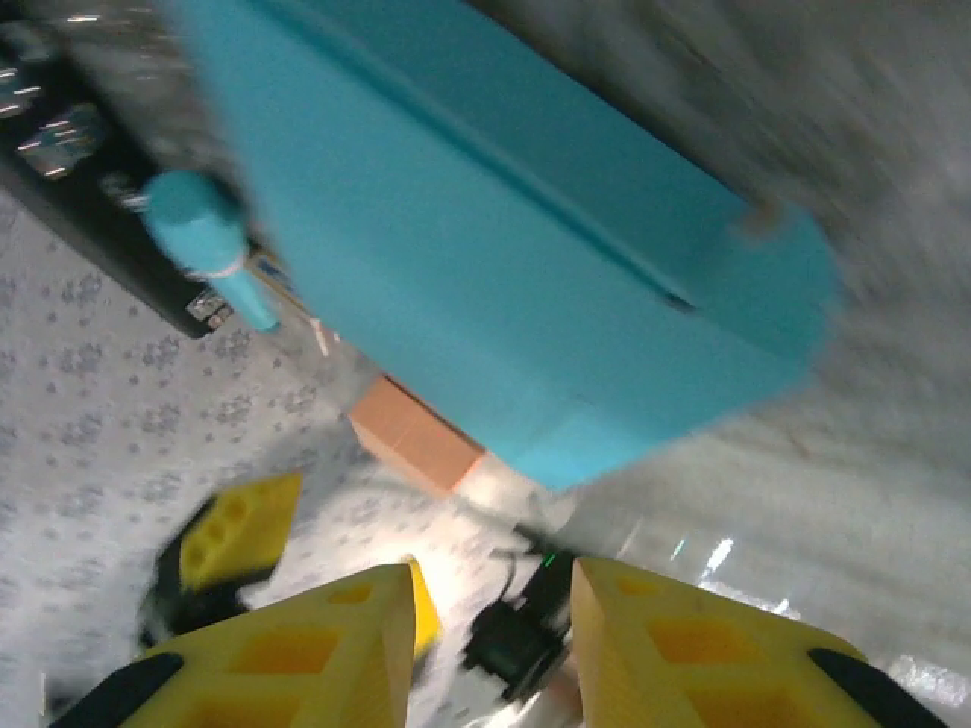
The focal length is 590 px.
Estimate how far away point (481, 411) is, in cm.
24.4
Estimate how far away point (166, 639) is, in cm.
25.3
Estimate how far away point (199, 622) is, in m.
0.272
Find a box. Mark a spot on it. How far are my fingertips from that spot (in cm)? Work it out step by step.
Where the fingertips would meet: at (494, 589), depth ~ 9.3 cm
Box: at (402, 433), depth ~ 46.2 cm
Ahead = object depth - fingertip depth = 46.2 - 9.3 = 36.9 cm
Right of the fingertips ~ -6.7 cm
Down from the fingertips ~ 1.8 cm
Total distance = sqrt(ahead**2 + right**2 + down**2) = sqrt(36.9**2 + (-6.7)**2 + 1.8**2) = 37.5 cm
